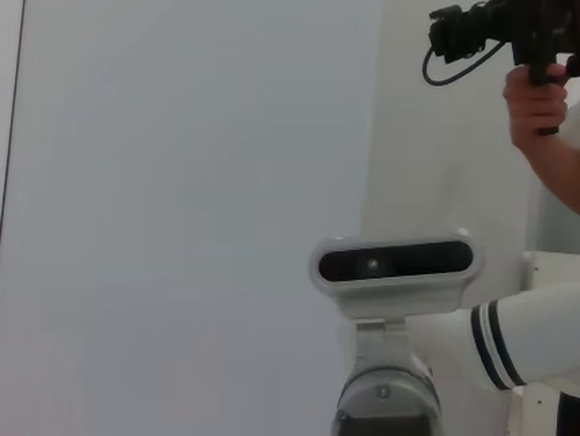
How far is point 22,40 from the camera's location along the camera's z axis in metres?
0.908

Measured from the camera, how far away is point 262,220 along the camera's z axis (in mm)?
894

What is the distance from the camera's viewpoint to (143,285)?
88.4 centimetres

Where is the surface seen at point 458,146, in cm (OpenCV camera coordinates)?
(36.1, -15.5, 180.7)

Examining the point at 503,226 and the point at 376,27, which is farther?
the point at 503,226

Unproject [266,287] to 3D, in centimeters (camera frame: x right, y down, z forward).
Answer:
(-2.5, 7.5, 88.7)

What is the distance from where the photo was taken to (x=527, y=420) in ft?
5.826

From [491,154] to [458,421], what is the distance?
57.9 cm

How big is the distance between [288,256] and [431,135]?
0.995 metres

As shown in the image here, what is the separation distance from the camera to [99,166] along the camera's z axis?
2.943 feet

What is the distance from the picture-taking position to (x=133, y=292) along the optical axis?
88.3cm

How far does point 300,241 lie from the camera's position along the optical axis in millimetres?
893

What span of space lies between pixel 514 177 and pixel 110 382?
117.1cm

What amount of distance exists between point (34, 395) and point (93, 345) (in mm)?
81

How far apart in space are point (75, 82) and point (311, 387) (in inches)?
16.57

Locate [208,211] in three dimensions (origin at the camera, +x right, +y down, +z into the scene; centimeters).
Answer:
(-8.8, -0.7, 89.4)

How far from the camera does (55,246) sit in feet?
2.911

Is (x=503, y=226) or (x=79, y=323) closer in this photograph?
(x=79, y=323)

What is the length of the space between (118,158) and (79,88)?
0.292 feet

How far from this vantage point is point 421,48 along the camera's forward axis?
1842 millimetres
